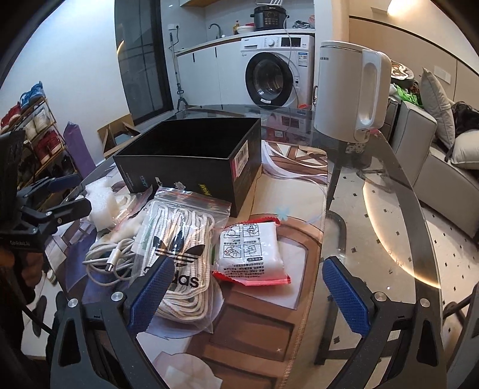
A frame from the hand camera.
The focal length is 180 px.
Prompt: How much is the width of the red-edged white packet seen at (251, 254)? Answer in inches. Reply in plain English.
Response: Around 2.0 inches across.

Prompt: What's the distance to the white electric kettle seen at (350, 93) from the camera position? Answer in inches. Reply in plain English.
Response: 10.7 inches from the camera.

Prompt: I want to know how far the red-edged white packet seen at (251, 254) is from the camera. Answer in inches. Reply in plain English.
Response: Close to 5.6 inches.

